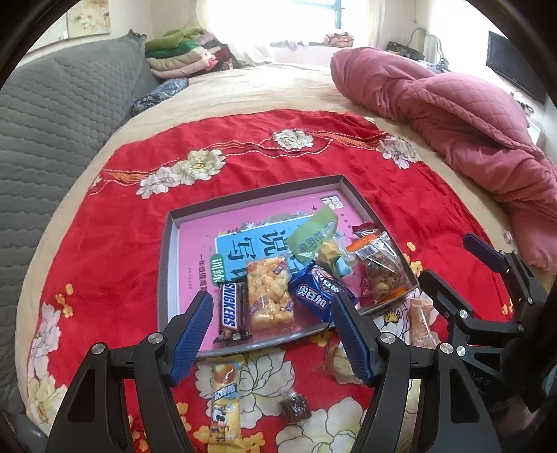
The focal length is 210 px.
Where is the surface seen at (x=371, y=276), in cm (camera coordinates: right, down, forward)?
(11.0, 4.2, 22.3)

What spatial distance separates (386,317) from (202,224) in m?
0.296

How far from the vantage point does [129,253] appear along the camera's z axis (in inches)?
11.33

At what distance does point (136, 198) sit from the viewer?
377mm

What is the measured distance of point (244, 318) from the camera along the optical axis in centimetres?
22.0

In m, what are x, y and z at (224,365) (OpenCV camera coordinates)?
(-0.051, 0.130, 0.190)

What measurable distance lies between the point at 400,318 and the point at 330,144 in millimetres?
389

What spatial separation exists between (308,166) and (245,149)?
14.9 cm

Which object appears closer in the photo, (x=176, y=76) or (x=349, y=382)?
(x=349, y=382)

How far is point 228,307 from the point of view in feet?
0.740

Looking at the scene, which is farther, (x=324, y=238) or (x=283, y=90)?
(x=283, y=90)

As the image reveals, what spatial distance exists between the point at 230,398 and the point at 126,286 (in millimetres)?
209

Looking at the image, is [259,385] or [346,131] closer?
[259,385]

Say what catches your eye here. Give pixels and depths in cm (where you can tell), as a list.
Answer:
- clear-wrapped cake (339, 361)
- red floral cloth (115, 216): 34.8 cm

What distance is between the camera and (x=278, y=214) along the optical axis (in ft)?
1.099

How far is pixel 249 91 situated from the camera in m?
0.784

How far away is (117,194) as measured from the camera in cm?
38.9

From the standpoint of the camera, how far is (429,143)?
1.674ft
